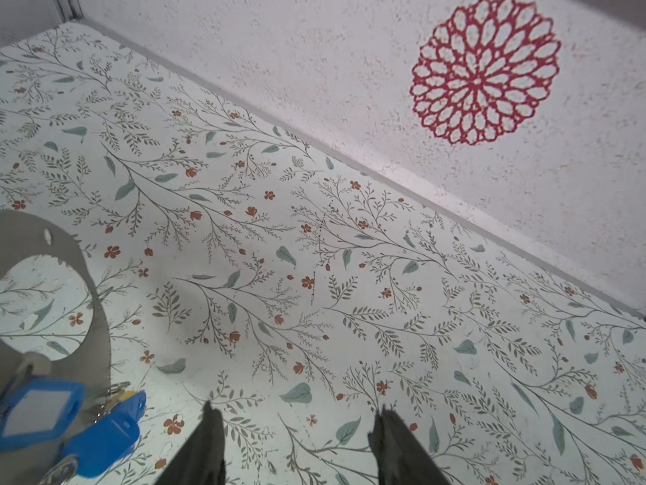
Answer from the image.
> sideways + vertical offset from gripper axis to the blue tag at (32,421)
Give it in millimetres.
left 144 millimetres, down 58 millimetres
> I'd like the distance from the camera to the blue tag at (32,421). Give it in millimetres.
160 millimetres
